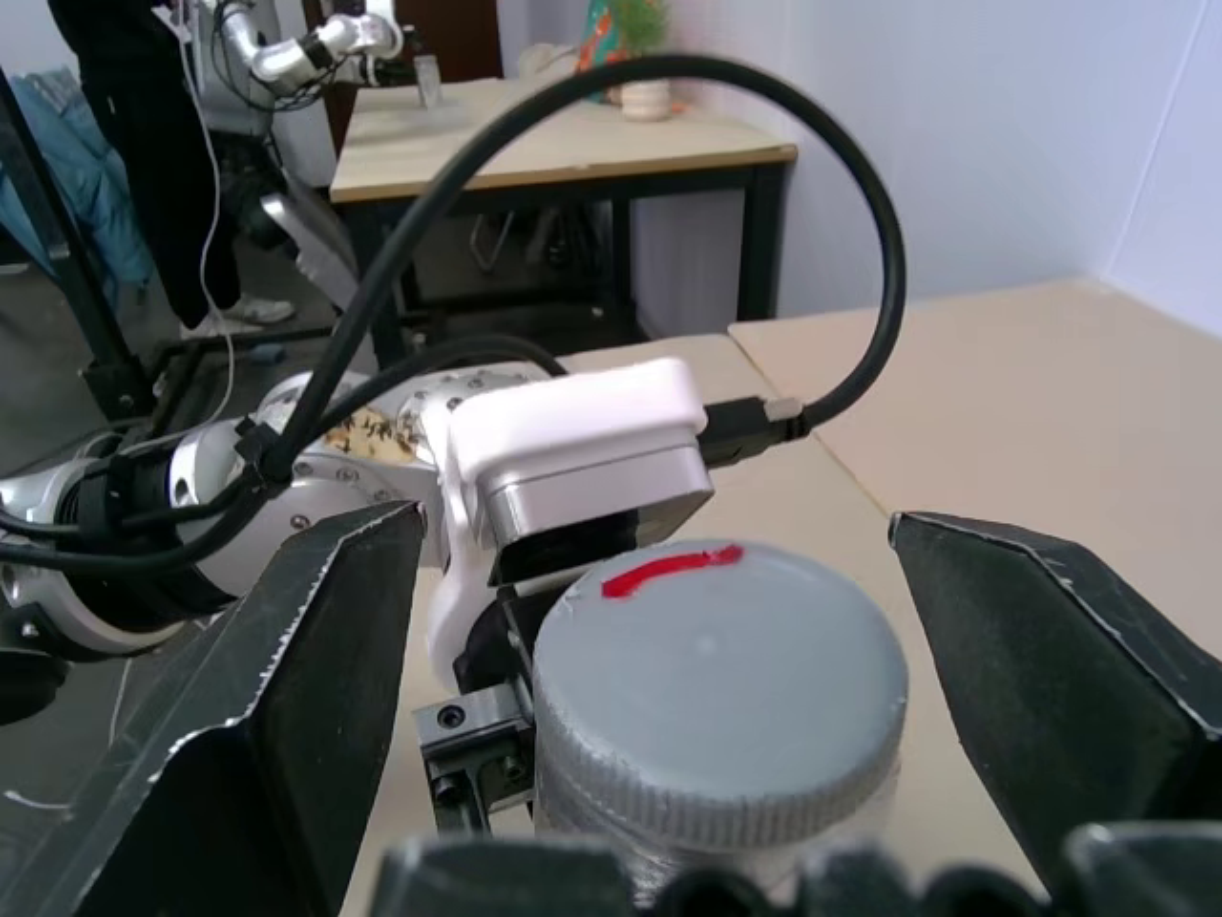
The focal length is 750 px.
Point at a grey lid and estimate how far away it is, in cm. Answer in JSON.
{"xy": [718, 705], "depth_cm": 8.4}
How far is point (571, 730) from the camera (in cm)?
8.4
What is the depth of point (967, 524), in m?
0.089
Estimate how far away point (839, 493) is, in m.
0.460
